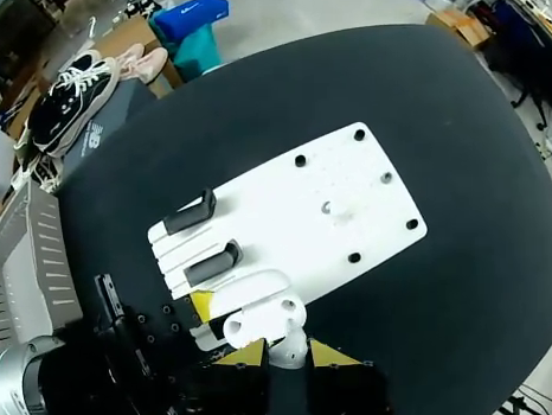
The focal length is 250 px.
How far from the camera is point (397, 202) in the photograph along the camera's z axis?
264mm

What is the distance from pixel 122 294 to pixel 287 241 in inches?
8.95

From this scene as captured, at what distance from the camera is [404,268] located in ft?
0.828

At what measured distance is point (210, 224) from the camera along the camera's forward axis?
0.895 feet

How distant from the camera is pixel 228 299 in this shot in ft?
0.393

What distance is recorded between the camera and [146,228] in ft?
0.941

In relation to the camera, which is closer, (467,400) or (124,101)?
(467,400)

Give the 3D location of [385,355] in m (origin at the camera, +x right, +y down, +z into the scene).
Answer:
(0.128, 0.167, 0.232)

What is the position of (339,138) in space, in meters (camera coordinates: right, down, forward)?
(0.074, -0.085, 0.286)

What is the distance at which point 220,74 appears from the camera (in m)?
0.335

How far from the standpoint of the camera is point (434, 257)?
0.829 feet

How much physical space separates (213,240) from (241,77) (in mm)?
235

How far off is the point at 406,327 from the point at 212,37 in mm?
1423

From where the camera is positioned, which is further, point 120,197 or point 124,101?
point 124,101

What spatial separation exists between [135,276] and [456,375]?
1.481 ft

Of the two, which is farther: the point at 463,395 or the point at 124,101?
the point at 124,101

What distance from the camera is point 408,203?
0.263 m

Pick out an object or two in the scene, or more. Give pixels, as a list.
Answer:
- earbud [286,349]
